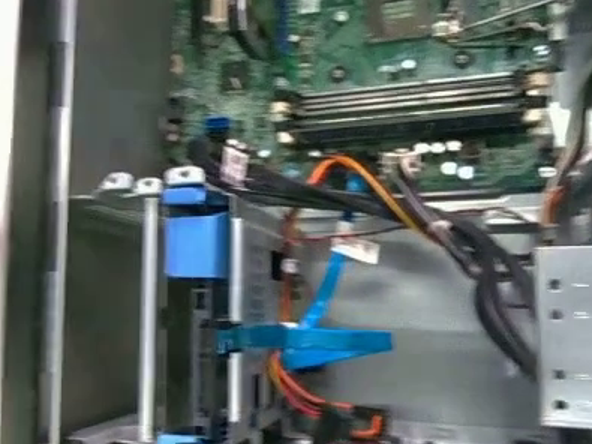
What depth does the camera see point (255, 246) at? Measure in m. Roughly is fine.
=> Approx. 0.29 meters.
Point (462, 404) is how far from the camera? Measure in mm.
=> Approx. 370 millimeters.
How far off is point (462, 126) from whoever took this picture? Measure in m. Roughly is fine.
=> Approx. 0.36 meters.
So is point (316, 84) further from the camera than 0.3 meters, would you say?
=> Yes.
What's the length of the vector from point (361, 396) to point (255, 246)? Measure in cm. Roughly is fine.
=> Approx. 15 centimeters.
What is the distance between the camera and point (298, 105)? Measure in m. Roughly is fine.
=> Approx. 0.39 meters.
